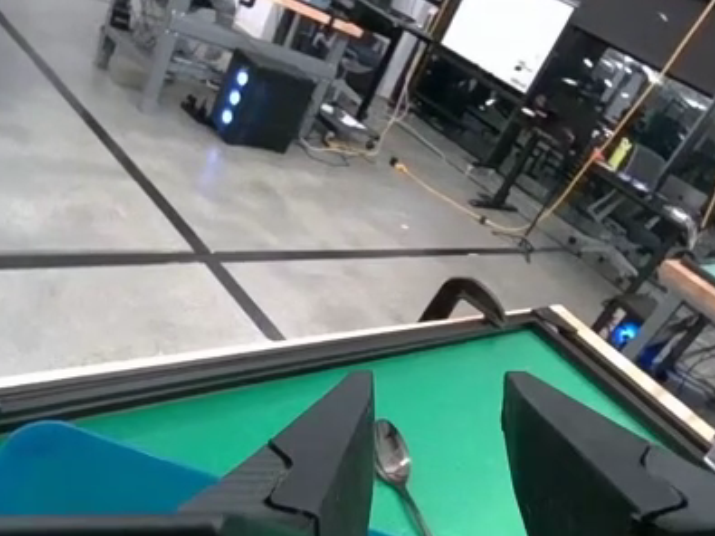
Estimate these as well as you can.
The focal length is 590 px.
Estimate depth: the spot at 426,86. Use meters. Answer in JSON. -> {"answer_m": 5.54}
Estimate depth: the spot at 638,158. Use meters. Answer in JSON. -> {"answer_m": 3.74}
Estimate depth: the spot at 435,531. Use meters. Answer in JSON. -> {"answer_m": 0.42}
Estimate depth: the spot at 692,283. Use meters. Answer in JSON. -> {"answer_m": 1.81}
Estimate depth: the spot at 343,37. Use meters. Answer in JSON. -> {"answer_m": 3.51}
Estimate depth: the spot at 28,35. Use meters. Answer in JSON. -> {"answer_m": 3.28}
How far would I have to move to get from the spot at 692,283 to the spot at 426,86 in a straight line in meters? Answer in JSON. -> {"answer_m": 4.14}
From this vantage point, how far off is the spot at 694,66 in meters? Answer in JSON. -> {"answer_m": 4.32}
